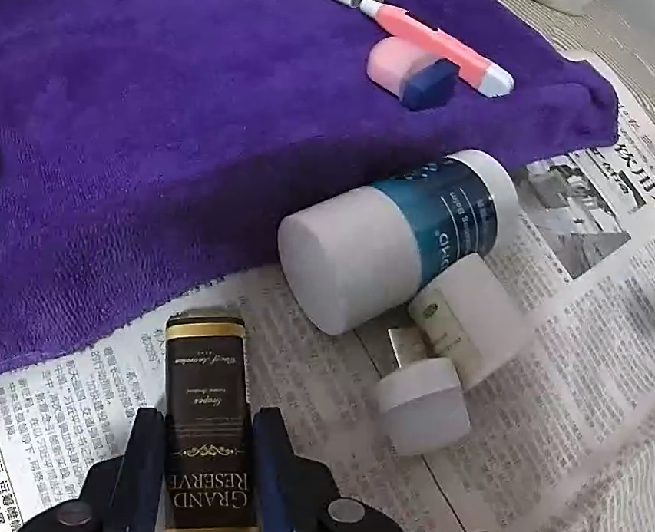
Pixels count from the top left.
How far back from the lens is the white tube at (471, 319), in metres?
Approximately 0.127 metres.

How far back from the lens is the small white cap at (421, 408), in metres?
Approximately 0.119 metres.

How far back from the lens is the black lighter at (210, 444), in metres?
Approximately 0.109 metres.

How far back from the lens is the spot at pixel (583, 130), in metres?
Approximately 0.208 metres.

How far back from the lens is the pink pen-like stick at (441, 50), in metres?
Approximately 0.216 metres.

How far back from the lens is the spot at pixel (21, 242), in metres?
Approximately 0.097 metres.

